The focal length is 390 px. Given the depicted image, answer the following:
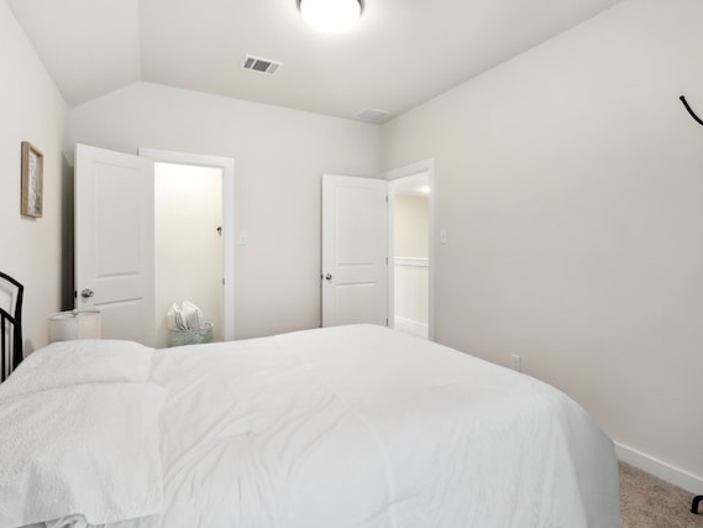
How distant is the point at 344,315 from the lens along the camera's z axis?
4183mm

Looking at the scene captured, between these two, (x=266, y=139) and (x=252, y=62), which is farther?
(x=266, y=139)

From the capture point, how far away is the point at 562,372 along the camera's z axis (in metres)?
2.57

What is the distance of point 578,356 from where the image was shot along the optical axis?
2.47 metres

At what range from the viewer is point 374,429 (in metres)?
1.17

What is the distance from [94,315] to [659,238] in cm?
333

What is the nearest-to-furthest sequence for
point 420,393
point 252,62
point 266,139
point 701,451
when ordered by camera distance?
1. point 420,393
2. point 701,451
3. point 252,62
4. point 266,139

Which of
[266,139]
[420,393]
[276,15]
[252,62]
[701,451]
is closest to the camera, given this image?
[420,393]

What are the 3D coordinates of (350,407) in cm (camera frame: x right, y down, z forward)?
(0, 49, 133)

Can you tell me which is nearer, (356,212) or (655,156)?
(655,156)

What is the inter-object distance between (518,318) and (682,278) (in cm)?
106

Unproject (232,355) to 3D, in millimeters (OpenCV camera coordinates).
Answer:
(-597, 462, 2002)

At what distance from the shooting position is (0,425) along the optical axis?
985 mm

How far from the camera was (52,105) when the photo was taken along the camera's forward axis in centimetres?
263

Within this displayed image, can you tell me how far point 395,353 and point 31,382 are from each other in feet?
4.74

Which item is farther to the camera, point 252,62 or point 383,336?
point 252,62

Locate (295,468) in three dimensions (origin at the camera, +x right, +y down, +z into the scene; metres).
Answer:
(-0.14, 0.52, 1.01)

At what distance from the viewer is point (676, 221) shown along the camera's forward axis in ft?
6.57

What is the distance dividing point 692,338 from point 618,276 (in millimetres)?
465

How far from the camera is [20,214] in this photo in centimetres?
203

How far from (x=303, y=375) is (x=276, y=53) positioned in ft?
7.70

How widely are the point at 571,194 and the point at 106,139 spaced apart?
3548 mm

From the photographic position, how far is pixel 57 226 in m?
2.83
